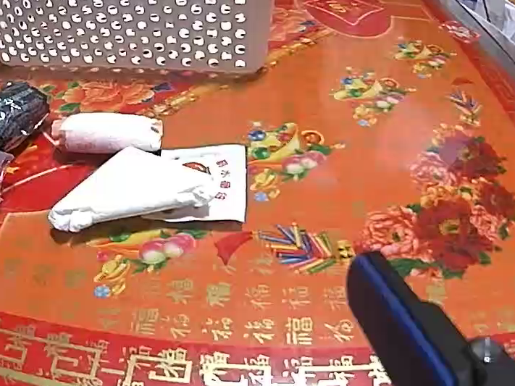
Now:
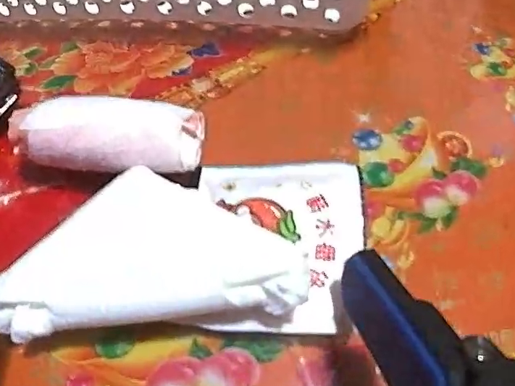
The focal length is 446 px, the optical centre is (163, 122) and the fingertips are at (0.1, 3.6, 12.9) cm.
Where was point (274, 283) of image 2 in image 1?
[197, 190]
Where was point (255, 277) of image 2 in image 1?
[189, 188]
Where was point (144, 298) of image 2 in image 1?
[138, 203]
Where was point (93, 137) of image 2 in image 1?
[103, 133]
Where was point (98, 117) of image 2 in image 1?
[104, 123]
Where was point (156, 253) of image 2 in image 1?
[142, 181]
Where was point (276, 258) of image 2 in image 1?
[198, 180]
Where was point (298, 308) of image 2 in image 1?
[211, 205]
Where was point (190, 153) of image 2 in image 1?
[155, 141]
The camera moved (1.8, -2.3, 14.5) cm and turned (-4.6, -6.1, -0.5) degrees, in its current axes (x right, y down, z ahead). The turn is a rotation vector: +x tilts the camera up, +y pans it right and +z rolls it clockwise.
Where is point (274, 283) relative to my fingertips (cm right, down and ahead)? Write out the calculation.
Match in image 1: (197, 190)
Lens distortion: significant, but it mostly cancels in the depth
Corrected for the turn = (197, 190) rotated by (4.6, 6.1, 0.5) degrees = (244, 155)
Parallax in y = 155 - 283 = -128 px
Pixels from centre = 155 - 122 = 33 px
Depth = (focal length * move down - pixels from centre * move ahead) / parallax = (446 * (-2.3) - 33 * 14.5) / (-128) = (-1025.8 - 478.5) / (-128) = -1504.3 / (-128) = 11.8 cm
Right of the camera ≈ 3.1 cm
Down from the camera ≈ 4.6 cm
Offset = (right, down, depth) - fingertips = (3.1, 4.6, 11.8) - (0.1, 3.6, 12.9) = (3.0, 1.0, -1.1) cm
Would closing now pinch that exact spot? maybe
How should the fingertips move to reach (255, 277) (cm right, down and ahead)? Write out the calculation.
Match in image 1: (189, 188)
Lens distortion: significant, but it mostly cancels in the depth
Corrected for the turn = (189, 188) rotated by (4.6, 6.1, 0.5) degrees = (236, 153)
Parallax in y = 153 - 277 = -124 px
Pixels from centre = 153 - 122 = 31 px
Depth = (focal length * move down - pixels from centre * move ahead) / parallax = (446 * (-2.3) - 31 * 14.5) / (-124) = (-1025.8 - 449.5) / (-124) = -1475.3 / (-124) = 11.9 cm
Right of the camera ≈ 2.6 cm
Down from the camera ≈ 4.4 cm
Offset = (right, down, depth) - fingertips = (2.6, 4.4, 11.9) - (0.1, 3.6, 12.9) = (2.5, 0.8, -1.0) cm
Would closing now pinch that exact spot? maybe
